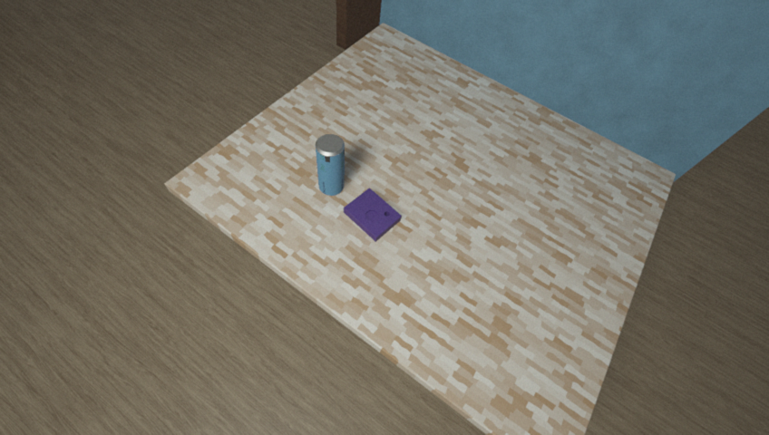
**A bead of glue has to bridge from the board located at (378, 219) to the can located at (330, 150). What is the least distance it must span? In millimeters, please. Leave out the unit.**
37

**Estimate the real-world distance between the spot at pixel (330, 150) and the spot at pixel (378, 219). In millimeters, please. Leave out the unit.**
165

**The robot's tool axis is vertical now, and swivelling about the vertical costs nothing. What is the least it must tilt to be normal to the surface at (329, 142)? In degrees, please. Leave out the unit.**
0

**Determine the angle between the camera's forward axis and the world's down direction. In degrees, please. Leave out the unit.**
32

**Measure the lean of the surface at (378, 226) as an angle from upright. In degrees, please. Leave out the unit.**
89

